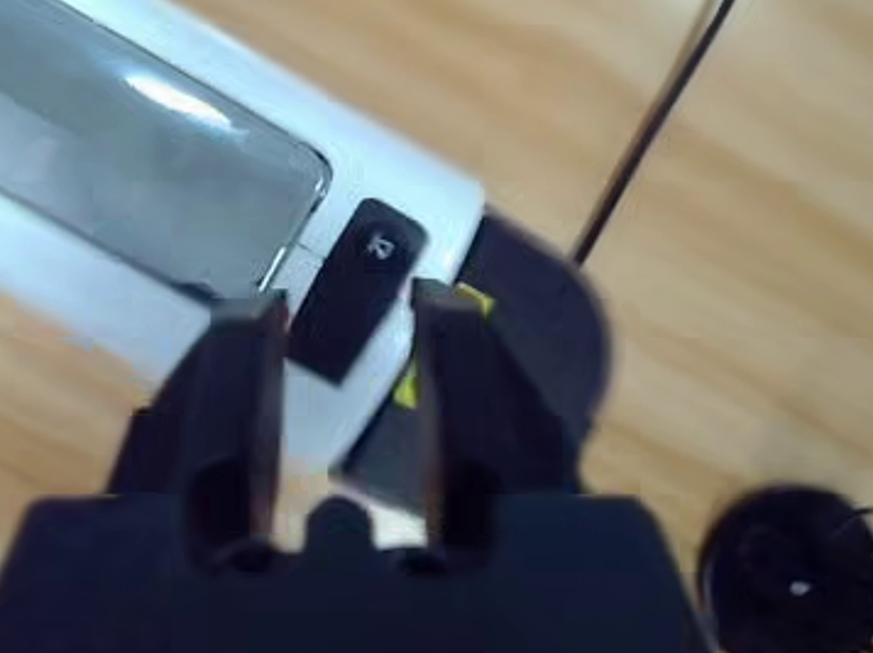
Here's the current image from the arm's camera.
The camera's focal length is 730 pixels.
[request] How long is the black button from one end to the other?
[reply] 1.8 in
[request] Hey, how wide's the black button?
[reply] 0.7 in
[request] the depth at the black button?
[reply] 7.2 in
